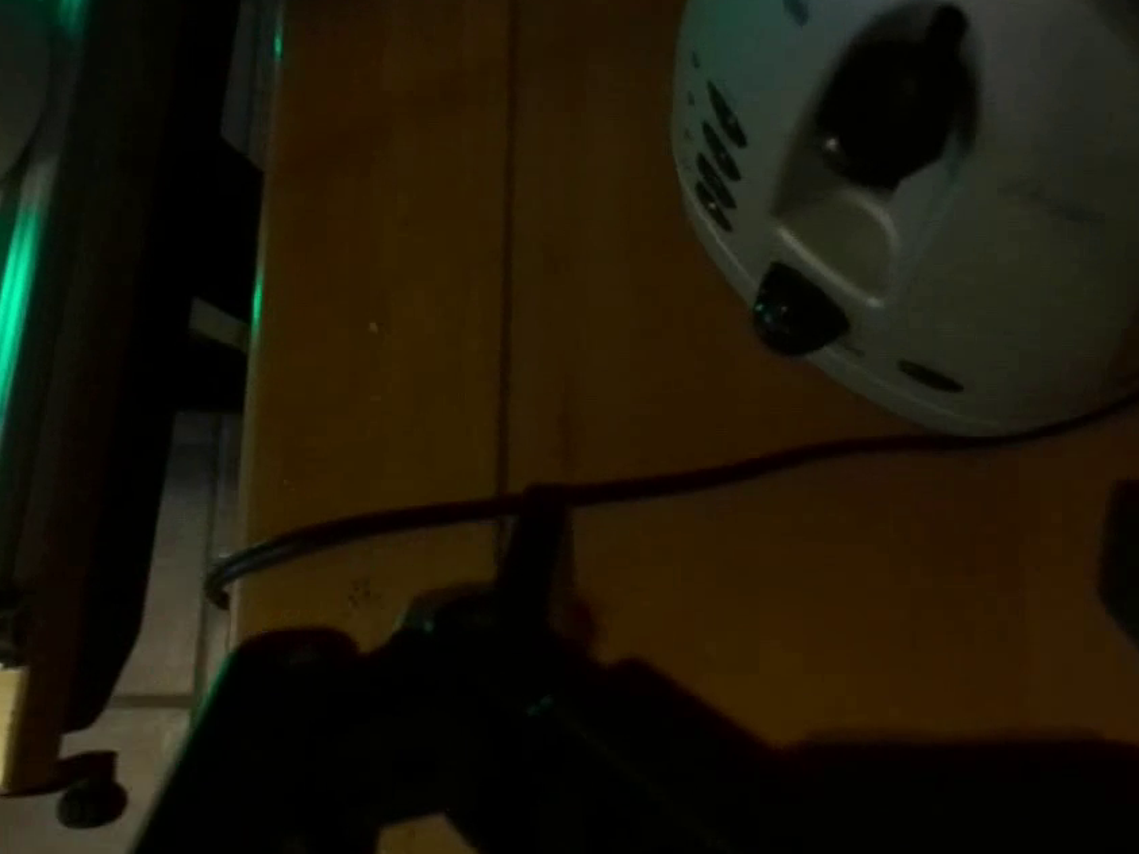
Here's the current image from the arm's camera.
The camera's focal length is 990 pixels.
Tell me if the black round knob seen at (797, 316) is wider than 0.9 centimetres.
(A) No
(B) Yes
Answer:
(B)
What is the depth value of the black round knob seen at (797, 316)?
(A) 11.6 centimetres
(B) 23.6 centimetres
(C) 5.7 centimetres
Answer:
(B)
